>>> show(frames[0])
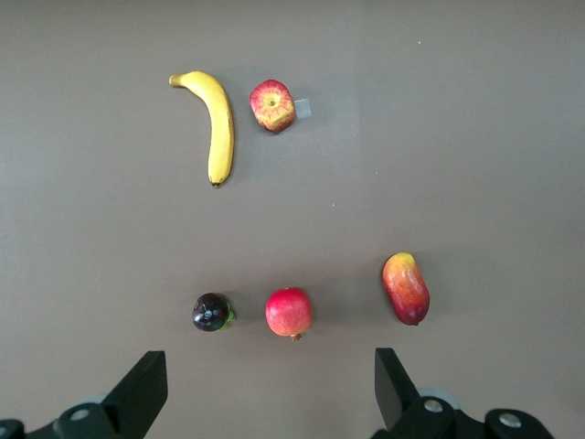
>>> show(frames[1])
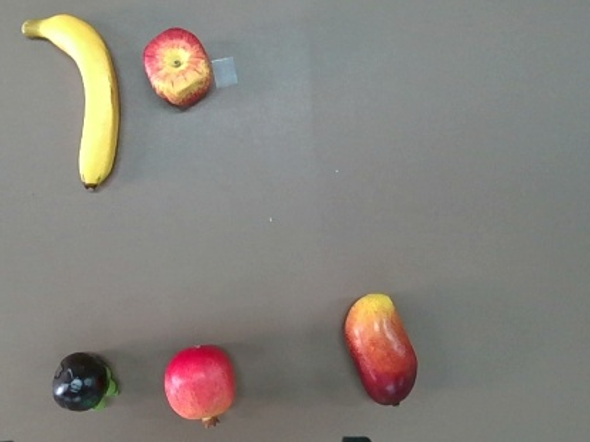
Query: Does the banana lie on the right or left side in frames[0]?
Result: Left.
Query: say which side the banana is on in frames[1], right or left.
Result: Left.
